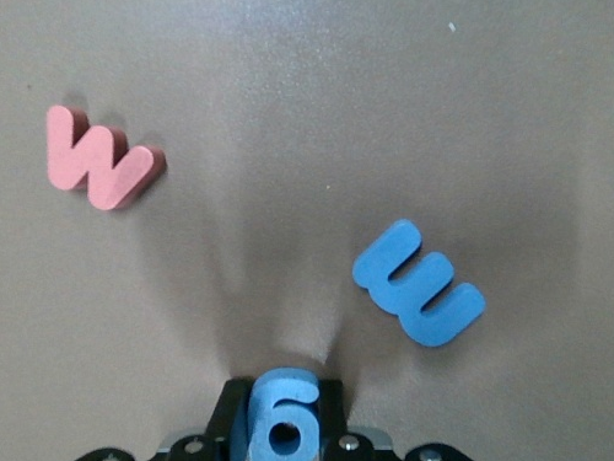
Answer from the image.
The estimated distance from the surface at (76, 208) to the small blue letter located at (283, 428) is 9.8 centimeters.
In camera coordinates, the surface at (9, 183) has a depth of 15.7 centimeters.
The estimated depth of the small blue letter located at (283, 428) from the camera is 15.3 centimeters.
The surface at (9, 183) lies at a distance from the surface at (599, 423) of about 20.6 centimeters.
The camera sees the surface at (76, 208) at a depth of 15.6 centimeters.
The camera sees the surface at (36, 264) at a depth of 16.1 centimeters.
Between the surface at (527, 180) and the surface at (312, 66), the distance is 7.2 centimeters.
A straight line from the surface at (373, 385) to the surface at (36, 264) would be 12.0 centimeters long.
